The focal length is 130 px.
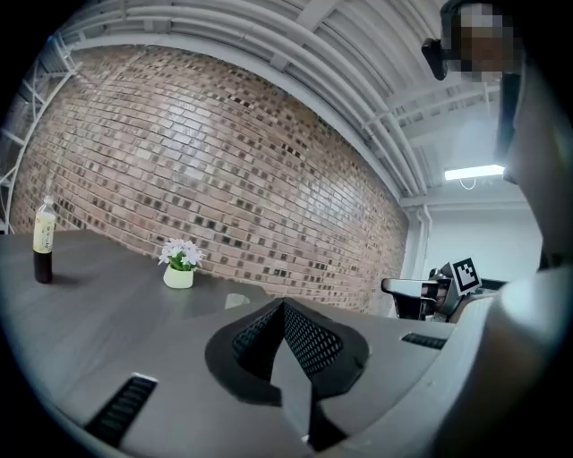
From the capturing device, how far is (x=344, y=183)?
1.260 meters

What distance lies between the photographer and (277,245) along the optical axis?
36.84 inches

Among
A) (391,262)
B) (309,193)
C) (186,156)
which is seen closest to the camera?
(186,156)

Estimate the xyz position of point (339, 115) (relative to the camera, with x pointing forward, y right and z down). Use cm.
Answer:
(124.6, 62.8, -131.0)

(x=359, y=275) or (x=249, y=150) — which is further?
(x=359, y=275)

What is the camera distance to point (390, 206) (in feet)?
6.048

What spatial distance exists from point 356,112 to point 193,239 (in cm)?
180.5

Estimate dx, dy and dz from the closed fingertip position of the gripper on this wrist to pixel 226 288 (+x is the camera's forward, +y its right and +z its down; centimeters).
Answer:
(55.0, -33.1, 27.5)

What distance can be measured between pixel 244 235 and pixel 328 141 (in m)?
1.160

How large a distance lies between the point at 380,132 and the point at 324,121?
0.646 meters

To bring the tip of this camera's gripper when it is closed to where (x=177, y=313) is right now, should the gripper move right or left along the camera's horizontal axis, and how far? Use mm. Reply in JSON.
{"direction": "left", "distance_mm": 350}

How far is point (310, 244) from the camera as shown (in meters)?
1.070

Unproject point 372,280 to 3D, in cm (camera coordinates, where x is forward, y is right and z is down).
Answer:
(160.8, 118.4, 72.6)

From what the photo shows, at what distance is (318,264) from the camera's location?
1121mm

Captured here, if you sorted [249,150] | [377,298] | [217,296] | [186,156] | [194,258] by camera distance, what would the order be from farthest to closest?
[377,298] > [249,150] > [186,156] > [217,296] > [194,258]

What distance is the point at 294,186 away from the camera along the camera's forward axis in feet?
3.237

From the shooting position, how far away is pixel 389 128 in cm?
116.1

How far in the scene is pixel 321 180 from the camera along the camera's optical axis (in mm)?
1115

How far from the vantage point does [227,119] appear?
73.3 centimetres

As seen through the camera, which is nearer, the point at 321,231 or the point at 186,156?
the point at 186,156

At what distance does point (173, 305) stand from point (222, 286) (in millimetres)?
330

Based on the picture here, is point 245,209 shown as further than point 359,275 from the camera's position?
No

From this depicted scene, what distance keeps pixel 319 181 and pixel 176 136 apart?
3.571 ft

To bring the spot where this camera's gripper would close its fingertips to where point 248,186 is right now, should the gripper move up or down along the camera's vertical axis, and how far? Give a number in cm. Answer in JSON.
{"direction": "up", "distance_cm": 32.0}

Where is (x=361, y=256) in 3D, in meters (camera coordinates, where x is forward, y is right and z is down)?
(1.437, 0.876, 0.332)

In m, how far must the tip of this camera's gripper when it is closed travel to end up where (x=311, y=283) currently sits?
1.088

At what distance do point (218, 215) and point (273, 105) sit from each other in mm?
989
